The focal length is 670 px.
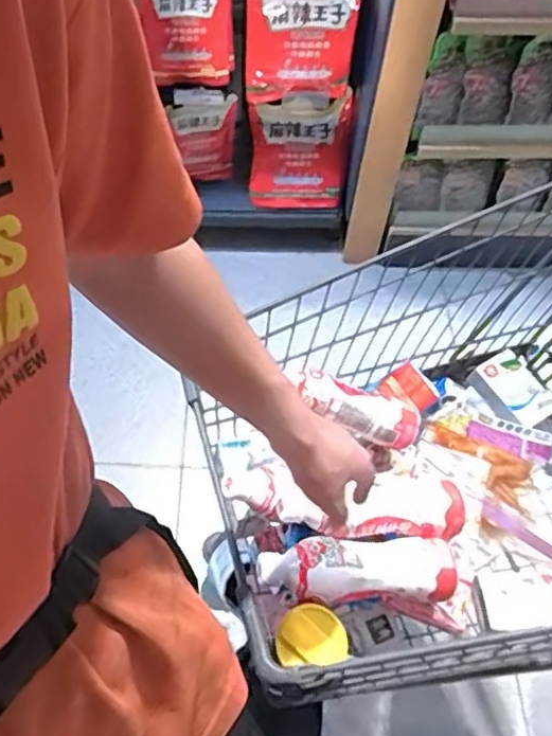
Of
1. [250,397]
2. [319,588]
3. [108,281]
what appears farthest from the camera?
[319,588]

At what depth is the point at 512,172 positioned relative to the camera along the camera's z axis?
147.3 cm

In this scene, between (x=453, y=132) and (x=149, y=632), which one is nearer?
(x=149, y=632)

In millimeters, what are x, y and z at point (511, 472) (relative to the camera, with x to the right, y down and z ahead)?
(306, 134, 935)

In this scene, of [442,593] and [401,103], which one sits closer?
[442,593]

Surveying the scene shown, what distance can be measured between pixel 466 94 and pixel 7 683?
133.1 cm

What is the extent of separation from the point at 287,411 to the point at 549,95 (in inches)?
44.83

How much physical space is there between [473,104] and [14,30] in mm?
1324

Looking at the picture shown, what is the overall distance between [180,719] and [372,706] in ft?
2.85

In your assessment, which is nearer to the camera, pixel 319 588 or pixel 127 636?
pixel 127 636

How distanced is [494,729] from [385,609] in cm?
56.2

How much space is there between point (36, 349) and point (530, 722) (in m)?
1.22

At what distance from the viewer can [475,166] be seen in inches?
58.12

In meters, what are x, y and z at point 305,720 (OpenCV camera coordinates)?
(0.029, 0.388, 0.788)

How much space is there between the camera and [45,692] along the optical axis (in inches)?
13.06

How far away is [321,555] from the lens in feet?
2.33

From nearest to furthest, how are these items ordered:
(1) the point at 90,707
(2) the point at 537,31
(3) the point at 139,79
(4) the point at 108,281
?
(3) the point at 139,79, (1) the point at 90,707, (4) the point at 108,281, (2) the point at 537,31

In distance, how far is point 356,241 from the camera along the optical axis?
1689 mm

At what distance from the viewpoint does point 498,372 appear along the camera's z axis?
3.343 feet

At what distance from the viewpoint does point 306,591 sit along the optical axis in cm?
69.8

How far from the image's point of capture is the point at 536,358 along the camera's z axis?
1.04 meters

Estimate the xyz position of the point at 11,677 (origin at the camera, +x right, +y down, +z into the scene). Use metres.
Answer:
(-0.121, 0.140, 0.308)

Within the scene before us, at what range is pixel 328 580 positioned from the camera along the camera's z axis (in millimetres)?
705
